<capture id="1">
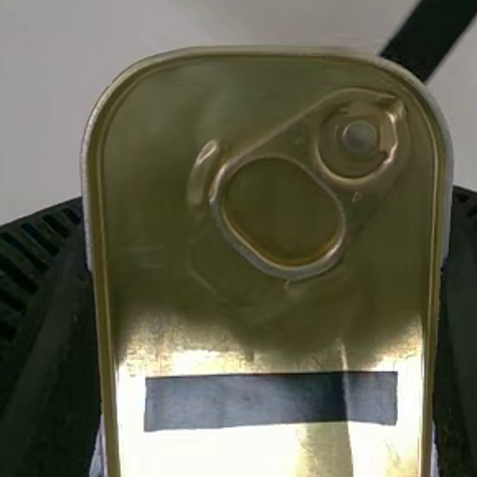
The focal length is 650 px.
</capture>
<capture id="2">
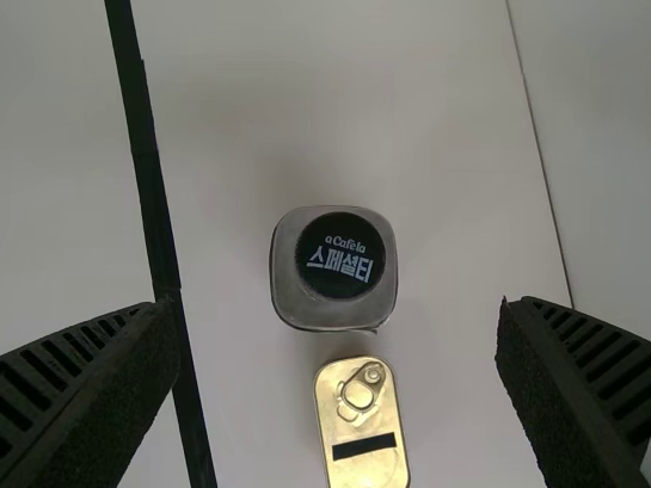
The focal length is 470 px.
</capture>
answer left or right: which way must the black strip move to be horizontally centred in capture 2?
Right.

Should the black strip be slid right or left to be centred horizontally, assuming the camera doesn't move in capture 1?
Left.

